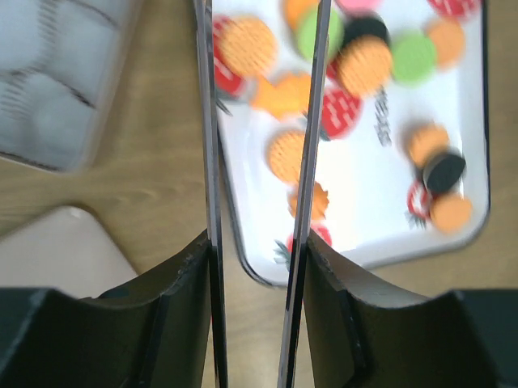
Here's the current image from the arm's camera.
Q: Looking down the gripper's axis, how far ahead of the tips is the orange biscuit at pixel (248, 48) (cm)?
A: 18.7 centimeters
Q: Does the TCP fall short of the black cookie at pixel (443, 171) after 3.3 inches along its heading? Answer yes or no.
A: yes
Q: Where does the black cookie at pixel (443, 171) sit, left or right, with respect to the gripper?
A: right
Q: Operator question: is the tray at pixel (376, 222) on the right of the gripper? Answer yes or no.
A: yes
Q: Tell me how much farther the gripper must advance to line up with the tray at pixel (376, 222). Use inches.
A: 4.2 inches
